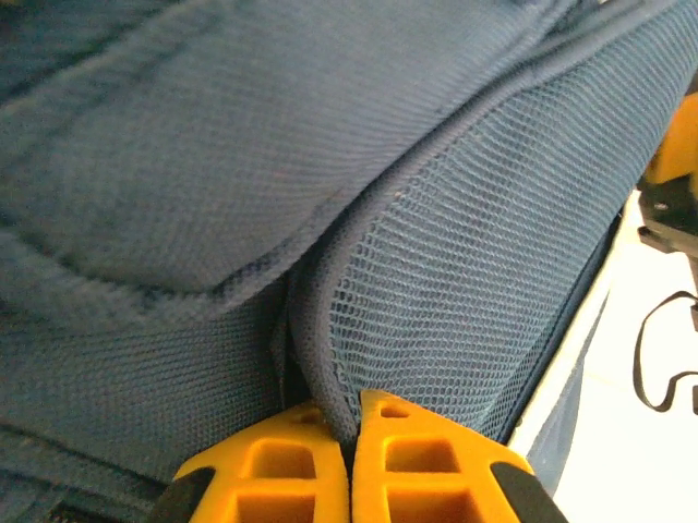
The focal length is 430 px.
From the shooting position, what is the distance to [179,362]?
66mm

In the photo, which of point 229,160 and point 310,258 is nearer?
point 229,160

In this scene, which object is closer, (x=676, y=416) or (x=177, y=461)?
(x=177, y=461)

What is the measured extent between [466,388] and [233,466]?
58 mm

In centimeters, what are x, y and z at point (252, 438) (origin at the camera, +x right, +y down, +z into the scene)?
(-1.6, 3.1, 7.2)

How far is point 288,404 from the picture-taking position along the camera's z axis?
3.30 inches

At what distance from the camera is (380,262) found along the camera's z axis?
0.247ft

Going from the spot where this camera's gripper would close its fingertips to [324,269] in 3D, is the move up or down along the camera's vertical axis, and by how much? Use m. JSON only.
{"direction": "up", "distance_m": 0.032}

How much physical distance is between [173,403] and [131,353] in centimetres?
1.1

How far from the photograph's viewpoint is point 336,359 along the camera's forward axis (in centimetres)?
7.5

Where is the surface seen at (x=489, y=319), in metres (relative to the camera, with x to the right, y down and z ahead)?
(0.034, 0.014, 0.101)

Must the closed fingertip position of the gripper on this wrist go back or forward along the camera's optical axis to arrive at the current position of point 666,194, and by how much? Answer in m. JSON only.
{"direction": "forward", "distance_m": 0.136}

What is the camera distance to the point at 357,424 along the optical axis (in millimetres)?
75

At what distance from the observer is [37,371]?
0.176 feet

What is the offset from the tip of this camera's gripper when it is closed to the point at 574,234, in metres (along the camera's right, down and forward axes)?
(0.061, -0.041, 0.020)

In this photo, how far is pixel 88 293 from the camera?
2.00 inches

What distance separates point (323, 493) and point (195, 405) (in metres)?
0.03

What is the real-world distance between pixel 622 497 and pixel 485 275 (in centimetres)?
70.5

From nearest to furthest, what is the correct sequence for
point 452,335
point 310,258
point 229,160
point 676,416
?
point 229,160 < point 310,258 < point 452,335 < point 676,416

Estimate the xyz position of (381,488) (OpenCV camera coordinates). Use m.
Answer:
(0.005, 0.032, 0.058)

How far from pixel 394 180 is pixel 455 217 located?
1.8 centimetres

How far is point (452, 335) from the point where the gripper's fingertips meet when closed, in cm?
2.9

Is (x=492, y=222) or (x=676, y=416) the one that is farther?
(x=676, y=416)

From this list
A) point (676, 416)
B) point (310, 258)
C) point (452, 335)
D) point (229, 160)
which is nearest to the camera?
point (229, 160)

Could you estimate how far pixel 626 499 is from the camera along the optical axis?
59.5 cm

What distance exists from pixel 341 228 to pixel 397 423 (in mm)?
36

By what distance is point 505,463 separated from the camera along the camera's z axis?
0.06 metres
